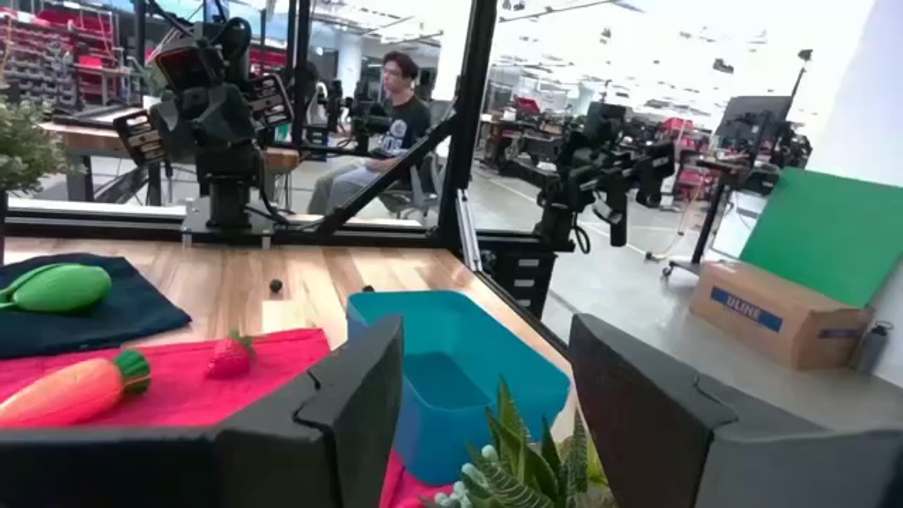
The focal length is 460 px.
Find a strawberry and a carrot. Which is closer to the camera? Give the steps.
Strawberry: pixel (233, 352), depth ≈ 39.4 cm
Carrot: pixel (76, 392), depth ≈ 30.8 cm
Compare the depths: 30.8 < 39.4
Answer: carrot
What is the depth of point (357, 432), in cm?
6.9
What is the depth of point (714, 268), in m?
3.113
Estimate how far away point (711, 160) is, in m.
3.588
